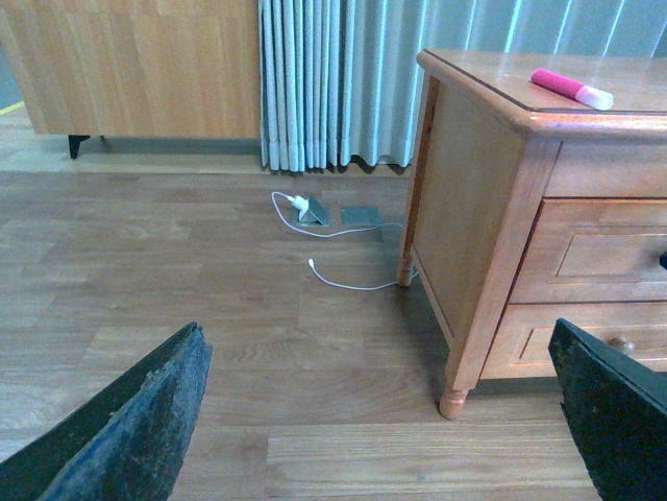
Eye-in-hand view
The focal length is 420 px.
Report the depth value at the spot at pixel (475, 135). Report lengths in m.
0.524m
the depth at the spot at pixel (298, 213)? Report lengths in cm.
124.3cm
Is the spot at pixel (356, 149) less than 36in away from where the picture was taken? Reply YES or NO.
NO
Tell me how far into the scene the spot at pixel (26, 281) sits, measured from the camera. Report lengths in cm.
94.3cm
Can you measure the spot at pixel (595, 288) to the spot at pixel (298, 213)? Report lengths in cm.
85.7cm
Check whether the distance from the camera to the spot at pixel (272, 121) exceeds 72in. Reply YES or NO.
NO
